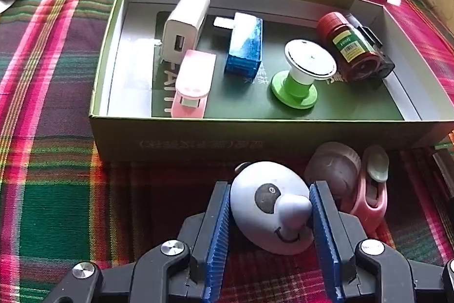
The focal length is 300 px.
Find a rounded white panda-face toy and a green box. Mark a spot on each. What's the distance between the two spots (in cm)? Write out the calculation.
Rounded white panda-face toy: at (273, 207), depth ≈ 11.2 cm
Green box: at (269, 142), depth ≈ 14.9 cm
Gap in the image plane ≈ 2.2 cm
Depth gap = 14.9 − 11.2 = 3.7 cm
Distance = √(gap in the image plane² + depth gap²) = √(2.2² + 3.7²) = 4.3 cm
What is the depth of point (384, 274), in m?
0.065
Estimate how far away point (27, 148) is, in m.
0.121
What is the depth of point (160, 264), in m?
0.070
